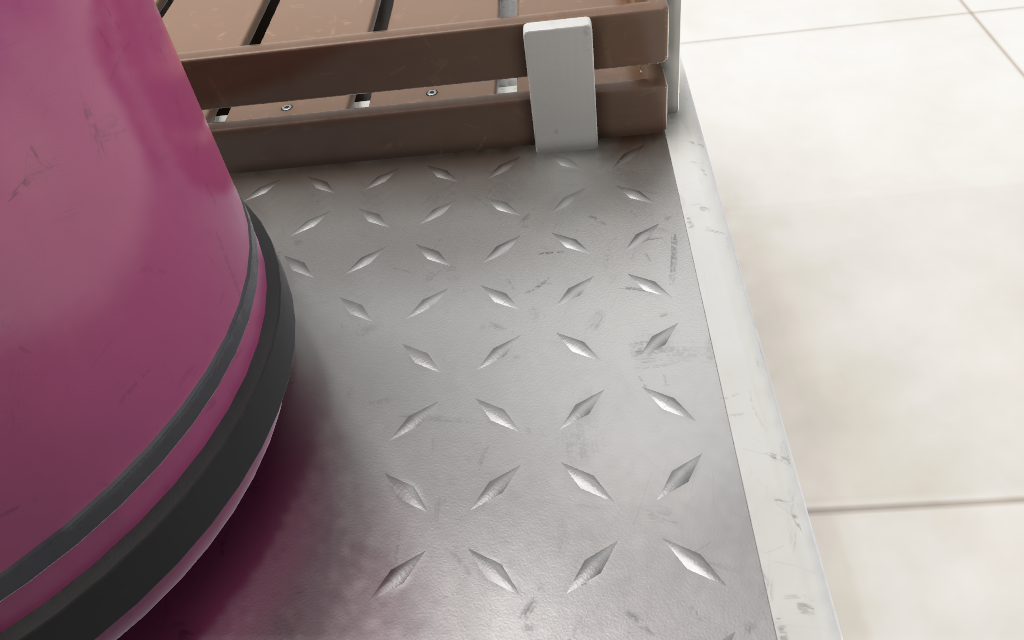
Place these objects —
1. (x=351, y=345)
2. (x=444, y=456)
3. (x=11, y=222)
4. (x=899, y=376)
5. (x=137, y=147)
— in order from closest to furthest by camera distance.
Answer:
(x=11, y=222), (x=137, y=147), (x=444, y=456), (x=351, y=345), (x=899, y=376)

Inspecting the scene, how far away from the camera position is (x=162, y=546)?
0.209m

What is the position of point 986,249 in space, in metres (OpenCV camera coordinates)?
(0.372, -0.055, 0.651)

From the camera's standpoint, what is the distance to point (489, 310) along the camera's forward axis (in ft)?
1.017

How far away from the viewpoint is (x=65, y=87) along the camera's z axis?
0.537ft

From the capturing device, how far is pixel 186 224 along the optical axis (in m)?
0.206

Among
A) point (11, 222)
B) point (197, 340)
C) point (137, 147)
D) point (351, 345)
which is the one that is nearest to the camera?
point (11, 222)

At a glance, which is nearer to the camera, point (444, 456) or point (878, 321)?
point (444, 456)

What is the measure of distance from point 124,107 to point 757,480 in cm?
19.5

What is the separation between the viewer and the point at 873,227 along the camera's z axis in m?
0.684

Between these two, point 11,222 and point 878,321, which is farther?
point 878,321

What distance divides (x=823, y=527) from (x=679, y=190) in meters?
0.265

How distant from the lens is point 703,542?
0.234 metres

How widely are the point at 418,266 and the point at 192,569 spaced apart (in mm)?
140

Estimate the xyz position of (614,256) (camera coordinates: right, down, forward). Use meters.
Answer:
(0.040, -0.025, 0.323)

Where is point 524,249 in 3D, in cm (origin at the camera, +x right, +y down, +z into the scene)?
(0.5, -2.8, 33.2)

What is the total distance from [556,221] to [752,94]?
0.582m

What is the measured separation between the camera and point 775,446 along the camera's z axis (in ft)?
0.842

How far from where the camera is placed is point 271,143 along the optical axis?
0.383 meters

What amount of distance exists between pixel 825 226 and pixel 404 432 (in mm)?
525

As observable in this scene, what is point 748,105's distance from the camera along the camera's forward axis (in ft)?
2.726

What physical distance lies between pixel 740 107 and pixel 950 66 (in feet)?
0.715

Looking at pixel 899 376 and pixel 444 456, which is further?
pixel 899 376
